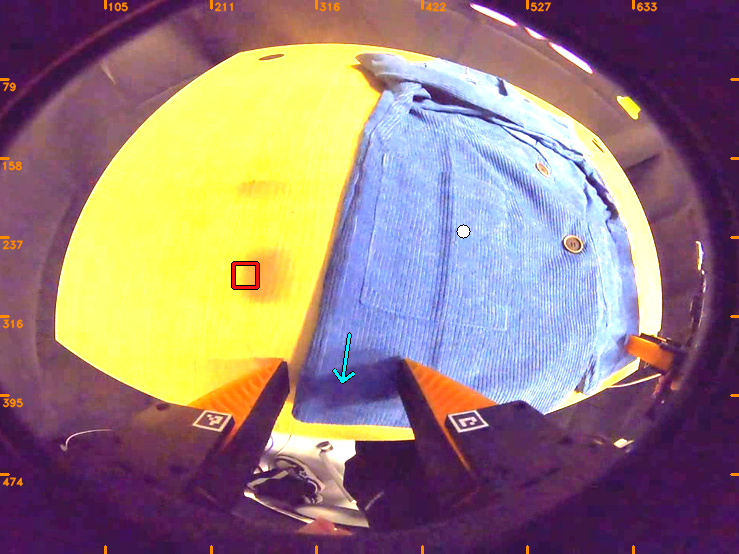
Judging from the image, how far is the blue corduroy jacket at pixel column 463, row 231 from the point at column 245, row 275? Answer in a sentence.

The distance separating the blue corduroy jacket at pixel column 463, row 231 and the point at column 245, row 275 is roughly 0.17 m.

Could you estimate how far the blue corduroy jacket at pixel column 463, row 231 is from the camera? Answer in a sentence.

From where the picture was taken, the blue corduroy jacket at pixel column 463, row 231 is about 0.19 m away.

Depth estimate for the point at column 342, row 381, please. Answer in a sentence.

The point at column 342, row 381 sits 0.15 m from the camera.

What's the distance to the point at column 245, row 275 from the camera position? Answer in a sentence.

The point at column 245, row 275 appears at a camera distance of 0.16 m.

